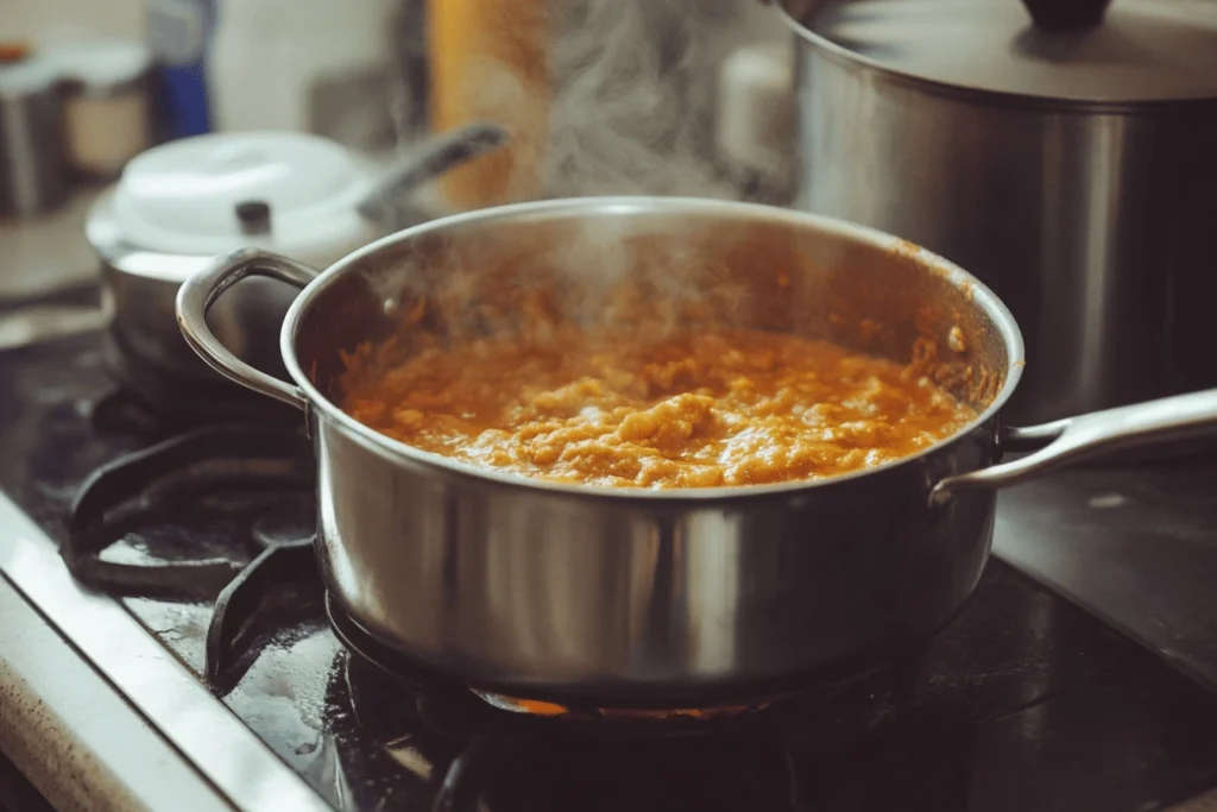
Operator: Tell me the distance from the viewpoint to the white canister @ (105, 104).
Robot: Looking through the camera, the white canister @ (105, 104) is about 151 centimetres away.
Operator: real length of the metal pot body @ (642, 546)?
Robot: A ruler laid along the metal pot body @ (642, 546) would read about 31 centimetres.
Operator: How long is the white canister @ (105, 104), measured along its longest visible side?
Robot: The longest visible dimension of the white canister @ (105, 104) is 9 centimetres.
